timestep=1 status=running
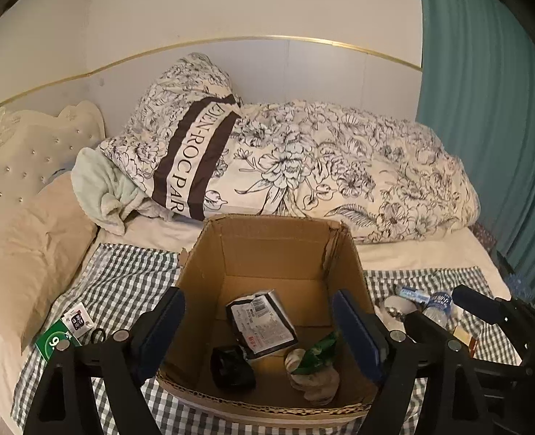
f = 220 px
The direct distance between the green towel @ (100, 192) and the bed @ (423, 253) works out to 89.3 cm.
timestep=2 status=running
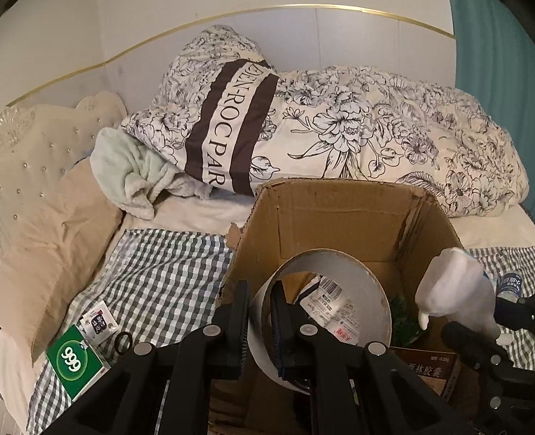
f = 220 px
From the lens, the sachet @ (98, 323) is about 26.4 cm away.
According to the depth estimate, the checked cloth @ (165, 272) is 35.3 cm from the camera.
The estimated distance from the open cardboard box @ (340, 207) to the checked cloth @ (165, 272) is 30.1 cm.
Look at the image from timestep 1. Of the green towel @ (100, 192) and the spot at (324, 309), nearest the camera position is the spot at (324, 309).
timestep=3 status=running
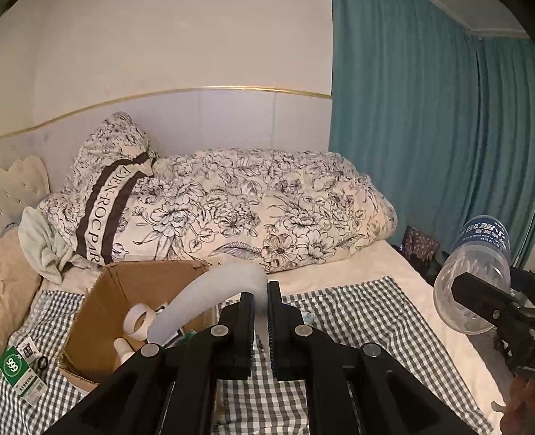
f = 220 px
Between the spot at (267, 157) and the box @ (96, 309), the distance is 73.7 cm.
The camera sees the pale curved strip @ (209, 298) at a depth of 11.6 cm.
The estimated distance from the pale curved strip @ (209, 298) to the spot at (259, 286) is 3.0 cm.
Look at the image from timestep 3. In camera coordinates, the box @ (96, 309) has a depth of 29.6 cm.
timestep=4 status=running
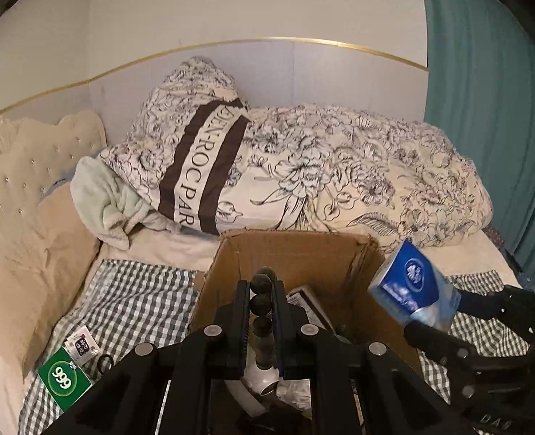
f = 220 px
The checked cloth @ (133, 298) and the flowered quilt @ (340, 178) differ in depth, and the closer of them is the checked cloth.
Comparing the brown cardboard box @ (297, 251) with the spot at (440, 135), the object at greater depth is the spot at (440, 135).
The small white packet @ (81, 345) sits 24.9 cm from the camera.
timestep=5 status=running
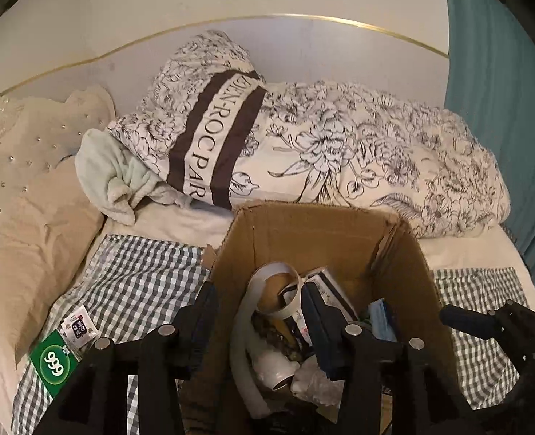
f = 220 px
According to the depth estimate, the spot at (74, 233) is 35.8 cm from the camera.
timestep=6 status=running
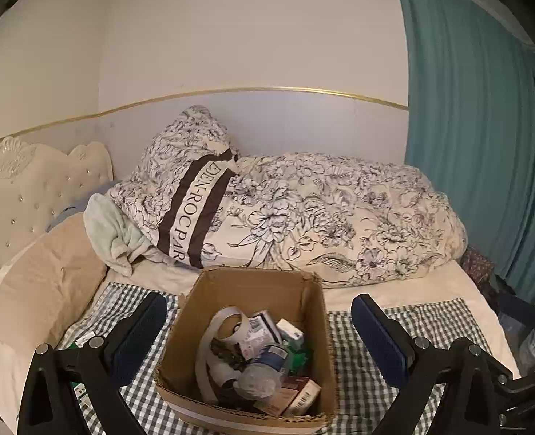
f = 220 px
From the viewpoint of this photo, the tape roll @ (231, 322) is 45.8 cm away.
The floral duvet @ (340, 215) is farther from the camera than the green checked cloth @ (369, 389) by 31.2 cm.
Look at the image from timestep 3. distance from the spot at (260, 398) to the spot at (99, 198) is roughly 60.2 cm
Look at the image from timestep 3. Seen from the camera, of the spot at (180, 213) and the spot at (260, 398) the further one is the spot at (180, 213).
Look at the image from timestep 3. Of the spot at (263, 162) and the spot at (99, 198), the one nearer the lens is the spot at (99, 198).
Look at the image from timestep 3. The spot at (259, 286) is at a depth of 11.1 cm.
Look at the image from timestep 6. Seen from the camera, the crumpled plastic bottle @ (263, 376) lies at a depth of 25.7 cm.
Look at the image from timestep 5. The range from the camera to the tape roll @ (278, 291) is 33.6 cm.
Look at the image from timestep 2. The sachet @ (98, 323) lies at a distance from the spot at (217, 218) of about 32.1 cm.
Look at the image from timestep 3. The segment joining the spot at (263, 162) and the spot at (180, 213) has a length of 37.6 cm.
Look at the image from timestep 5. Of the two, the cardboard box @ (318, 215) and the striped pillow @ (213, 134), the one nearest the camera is the cardboard box.
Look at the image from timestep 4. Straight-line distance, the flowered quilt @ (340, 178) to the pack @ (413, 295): 37.2 cm.
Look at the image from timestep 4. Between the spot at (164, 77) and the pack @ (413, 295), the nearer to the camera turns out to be the pack @ (413, 295).
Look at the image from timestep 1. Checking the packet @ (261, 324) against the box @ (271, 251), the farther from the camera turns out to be the box.
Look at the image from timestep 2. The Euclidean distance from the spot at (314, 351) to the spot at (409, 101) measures 67.8 cm.
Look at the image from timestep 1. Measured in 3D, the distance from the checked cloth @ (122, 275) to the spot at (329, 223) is 43.8 cm.
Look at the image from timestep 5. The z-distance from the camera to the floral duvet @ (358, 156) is 40.1 cm.
